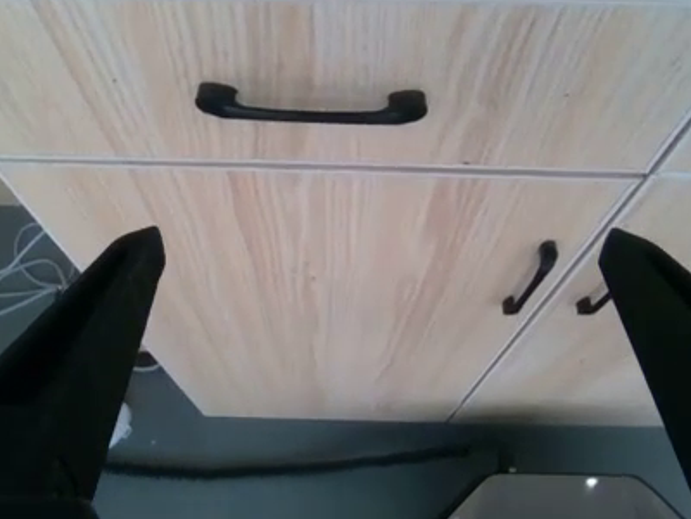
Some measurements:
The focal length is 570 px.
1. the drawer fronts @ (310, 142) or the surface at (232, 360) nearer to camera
drawer fronts @ (310, 142)
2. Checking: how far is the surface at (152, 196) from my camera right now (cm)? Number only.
41.6
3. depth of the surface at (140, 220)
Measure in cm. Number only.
44.2
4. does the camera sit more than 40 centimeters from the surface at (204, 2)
No.
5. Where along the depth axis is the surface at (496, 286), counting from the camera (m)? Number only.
0.536
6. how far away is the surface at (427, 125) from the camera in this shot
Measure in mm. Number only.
347
